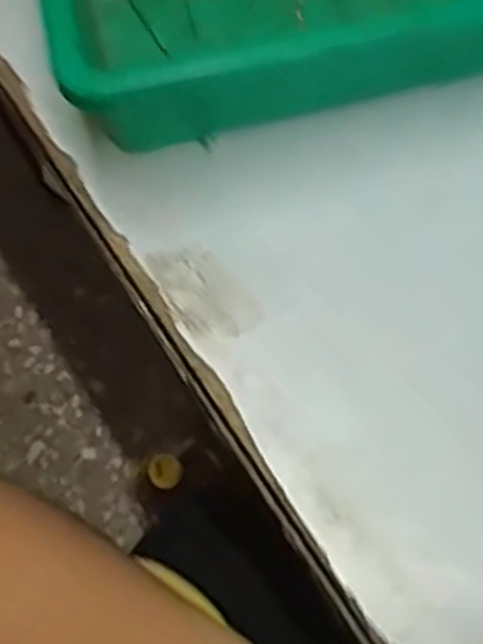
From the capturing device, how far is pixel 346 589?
11.09 inches

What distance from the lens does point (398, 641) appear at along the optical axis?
27.2cm

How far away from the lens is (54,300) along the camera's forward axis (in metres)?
1.162

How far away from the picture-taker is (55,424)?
1.054 meters

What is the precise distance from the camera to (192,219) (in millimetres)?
338

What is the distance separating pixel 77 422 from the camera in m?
1.062

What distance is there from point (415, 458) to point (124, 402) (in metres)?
0.793

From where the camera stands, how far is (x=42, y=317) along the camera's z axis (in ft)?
3.677

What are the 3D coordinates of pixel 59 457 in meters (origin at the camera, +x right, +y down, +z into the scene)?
(-0.214, 0.160, 1.042)

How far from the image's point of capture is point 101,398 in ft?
3.536

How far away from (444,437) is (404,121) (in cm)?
13.0

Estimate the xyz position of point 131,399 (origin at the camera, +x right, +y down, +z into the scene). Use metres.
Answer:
(-0.133, 0.095, 1.062)

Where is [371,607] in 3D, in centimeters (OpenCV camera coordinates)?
(4.3, 9.4, 27.8)

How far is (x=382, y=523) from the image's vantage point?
0.957ft

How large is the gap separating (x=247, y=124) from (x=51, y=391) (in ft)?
2.591

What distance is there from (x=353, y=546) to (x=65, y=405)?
0.828 meters
